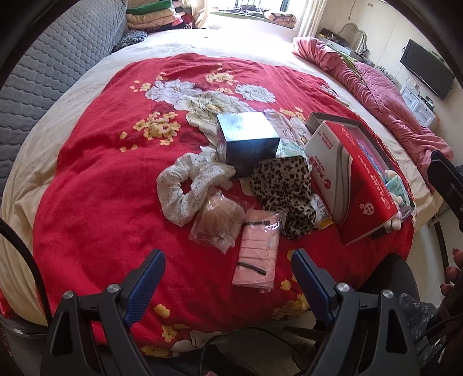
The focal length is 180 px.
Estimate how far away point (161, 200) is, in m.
0.224
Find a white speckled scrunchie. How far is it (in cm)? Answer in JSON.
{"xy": [185, 184], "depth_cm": 23.1}
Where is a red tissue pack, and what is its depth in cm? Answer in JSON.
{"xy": [351, 184], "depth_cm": 20.2}
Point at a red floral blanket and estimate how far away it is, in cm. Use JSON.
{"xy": [95, 179], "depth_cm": 20.5}
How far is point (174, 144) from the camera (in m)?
0.273
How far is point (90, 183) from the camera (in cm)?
20.0
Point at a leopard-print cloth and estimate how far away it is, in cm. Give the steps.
Pixel: (284, 188)
Opposite edges: (276, 158), (291, 239)
Size in the image = sqrt((291 - 276)^2 + (239 - 158)^2) = 82 px
True size: about 10.4 cm
Depth = focal length * true size / size in the image = 180 * 10.4 / 82 = 22.8 cm
